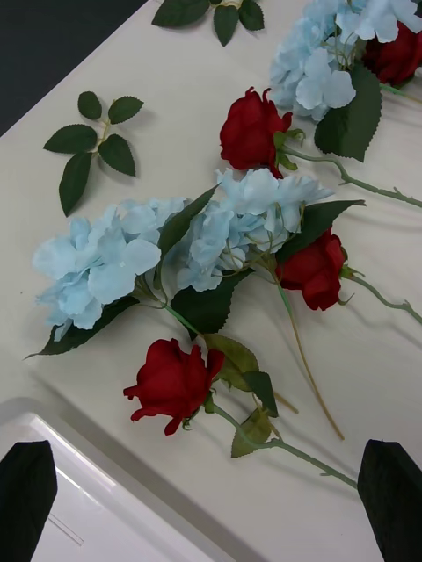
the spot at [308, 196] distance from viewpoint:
30.7 centimeters
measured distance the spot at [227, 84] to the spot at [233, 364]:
33.9 centimeters
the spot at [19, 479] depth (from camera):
8.0 centimeters
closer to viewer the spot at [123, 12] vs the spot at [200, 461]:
the spot at [200, 461]
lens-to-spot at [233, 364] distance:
35.2 centimeters
